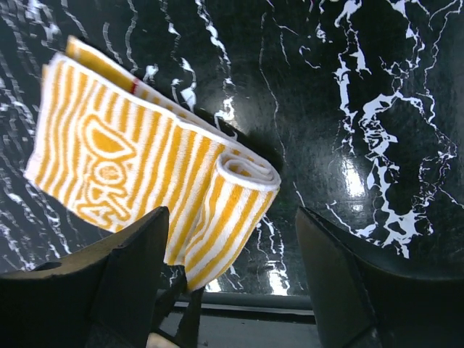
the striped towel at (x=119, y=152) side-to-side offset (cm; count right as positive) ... -12
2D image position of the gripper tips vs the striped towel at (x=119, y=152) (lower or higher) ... lower
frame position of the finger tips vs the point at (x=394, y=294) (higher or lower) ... higher
